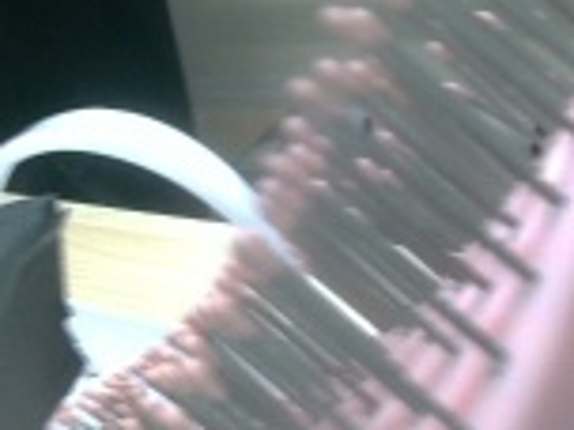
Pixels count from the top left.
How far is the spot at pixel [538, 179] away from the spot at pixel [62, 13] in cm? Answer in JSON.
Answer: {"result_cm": 133}
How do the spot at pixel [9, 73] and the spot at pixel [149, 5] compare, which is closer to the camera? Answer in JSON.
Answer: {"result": "spot at pixel [149, 5]"}
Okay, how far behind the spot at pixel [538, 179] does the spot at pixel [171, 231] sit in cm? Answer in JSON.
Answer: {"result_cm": 37}
